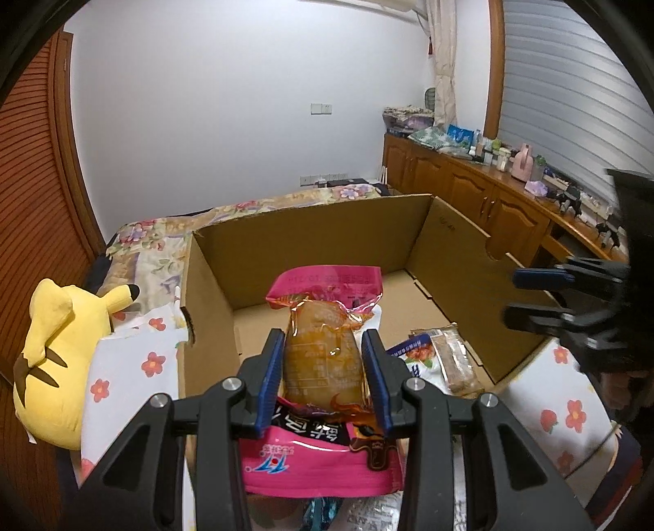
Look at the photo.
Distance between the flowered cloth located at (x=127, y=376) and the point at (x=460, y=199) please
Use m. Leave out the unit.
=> 1.7
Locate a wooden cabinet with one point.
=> (x=491, y=204)
